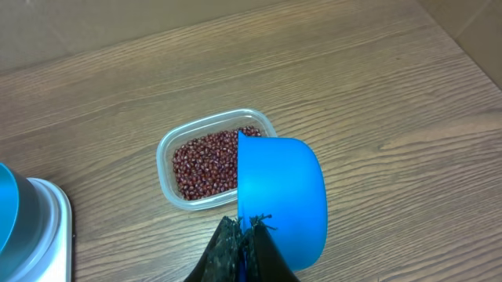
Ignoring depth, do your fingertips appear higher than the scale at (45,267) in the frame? yes
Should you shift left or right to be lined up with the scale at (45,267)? left
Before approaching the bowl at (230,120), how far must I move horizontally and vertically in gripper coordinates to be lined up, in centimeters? left by 2.7 centimeters / down by 5.5 centimeters
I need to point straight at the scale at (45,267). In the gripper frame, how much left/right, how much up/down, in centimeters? left by 26.2 centimeters / down by 21.3 centimeters
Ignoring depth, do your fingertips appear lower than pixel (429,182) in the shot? yes
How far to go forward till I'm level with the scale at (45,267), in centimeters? 15.3 centimeters
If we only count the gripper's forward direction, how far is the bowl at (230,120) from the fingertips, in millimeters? 271 millimeters
